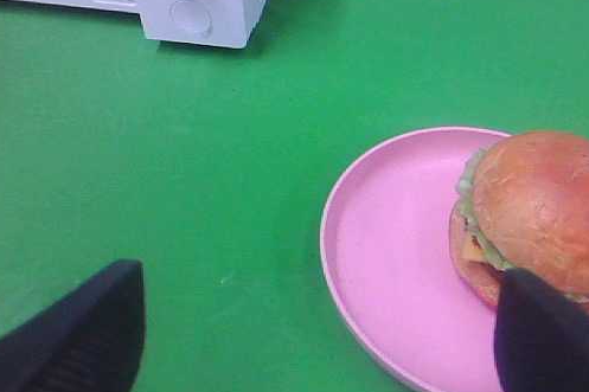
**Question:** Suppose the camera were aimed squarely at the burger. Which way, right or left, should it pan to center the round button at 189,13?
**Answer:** left

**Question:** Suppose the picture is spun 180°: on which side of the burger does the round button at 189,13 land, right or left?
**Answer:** right

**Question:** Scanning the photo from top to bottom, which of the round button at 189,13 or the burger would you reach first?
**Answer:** the round button

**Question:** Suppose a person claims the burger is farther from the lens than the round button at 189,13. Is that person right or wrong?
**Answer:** wrong

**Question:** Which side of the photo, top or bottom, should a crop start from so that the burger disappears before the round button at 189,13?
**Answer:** bottom

